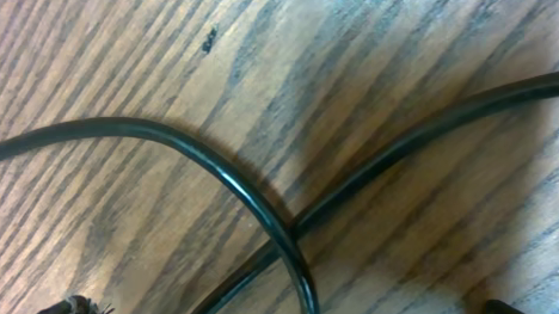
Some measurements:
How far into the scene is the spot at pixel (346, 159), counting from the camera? I'd say 94 mm.
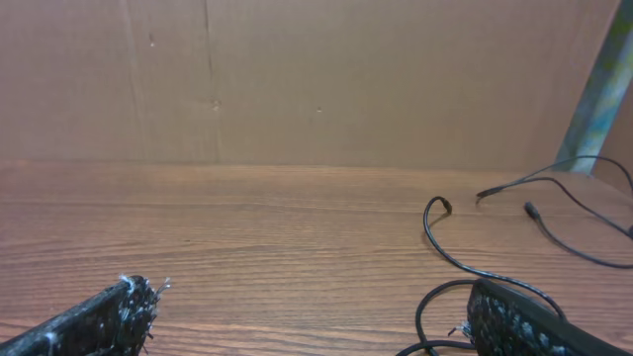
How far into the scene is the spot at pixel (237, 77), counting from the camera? I'd say 573 mm.
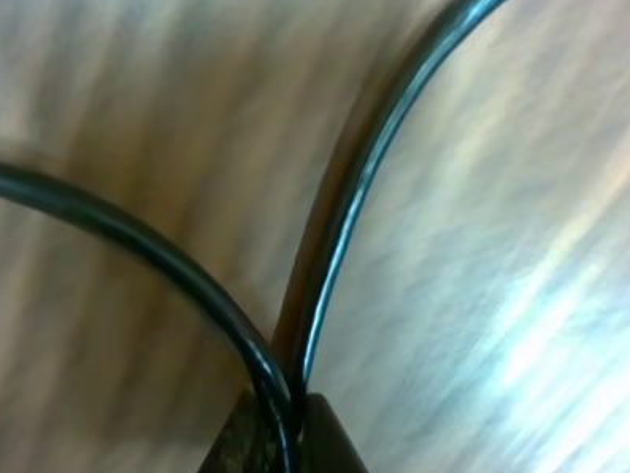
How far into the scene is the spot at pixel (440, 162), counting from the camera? I'd say 90 mm.
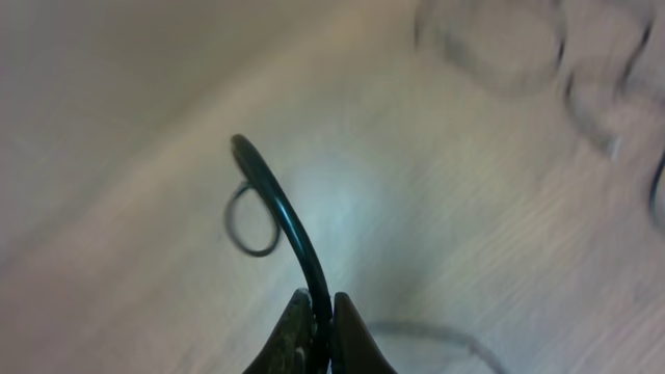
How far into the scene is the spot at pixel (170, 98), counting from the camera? I'd say 428 mm.
